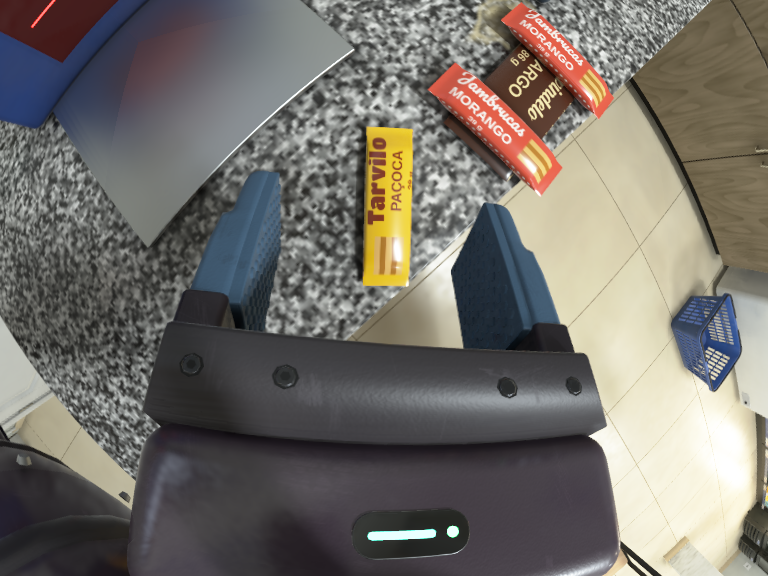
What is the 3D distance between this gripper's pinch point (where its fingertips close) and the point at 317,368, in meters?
0.076

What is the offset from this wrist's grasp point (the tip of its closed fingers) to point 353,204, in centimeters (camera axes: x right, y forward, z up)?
(-2.1, 15.1, 4.3)

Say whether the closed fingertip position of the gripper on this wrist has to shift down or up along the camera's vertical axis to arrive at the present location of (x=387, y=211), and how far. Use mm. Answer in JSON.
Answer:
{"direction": "up", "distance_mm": 35}

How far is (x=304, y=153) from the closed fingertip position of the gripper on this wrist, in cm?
17.4

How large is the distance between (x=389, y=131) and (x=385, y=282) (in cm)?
11.9

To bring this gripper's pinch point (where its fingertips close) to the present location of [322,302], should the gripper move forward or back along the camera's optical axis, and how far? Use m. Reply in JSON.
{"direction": "forward", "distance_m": 0.162}

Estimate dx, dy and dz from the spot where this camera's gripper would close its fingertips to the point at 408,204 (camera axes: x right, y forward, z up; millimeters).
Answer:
(21, 140, 41)

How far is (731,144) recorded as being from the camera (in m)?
0.817

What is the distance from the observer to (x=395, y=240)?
27.3 cm

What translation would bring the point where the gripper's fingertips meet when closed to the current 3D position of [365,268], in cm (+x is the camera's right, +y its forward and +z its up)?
(-1.1, 14.8, -0.7)

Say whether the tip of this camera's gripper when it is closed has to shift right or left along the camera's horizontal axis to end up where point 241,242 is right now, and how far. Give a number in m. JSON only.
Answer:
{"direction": "left", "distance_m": 0.033}

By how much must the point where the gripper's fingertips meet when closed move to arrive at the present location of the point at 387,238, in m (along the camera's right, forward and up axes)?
(0.006, 0.142, 0.015)

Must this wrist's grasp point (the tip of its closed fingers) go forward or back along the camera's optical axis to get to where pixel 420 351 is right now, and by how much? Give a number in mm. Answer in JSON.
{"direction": "back", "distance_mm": 59}

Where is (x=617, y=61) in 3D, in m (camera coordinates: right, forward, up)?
(0.247, 0.276, 0.240)

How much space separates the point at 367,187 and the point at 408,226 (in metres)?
0.043

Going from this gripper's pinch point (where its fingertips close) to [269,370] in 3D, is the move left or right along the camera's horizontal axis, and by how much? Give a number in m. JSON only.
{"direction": "left", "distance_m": 0.018}

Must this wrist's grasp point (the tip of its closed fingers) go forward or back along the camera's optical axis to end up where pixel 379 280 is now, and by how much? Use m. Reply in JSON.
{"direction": "forward", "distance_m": 0.155}

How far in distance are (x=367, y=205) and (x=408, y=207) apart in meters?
0.031

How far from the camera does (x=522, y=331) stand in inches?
3.53

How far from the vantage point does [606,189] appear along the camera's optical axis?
1208 mm
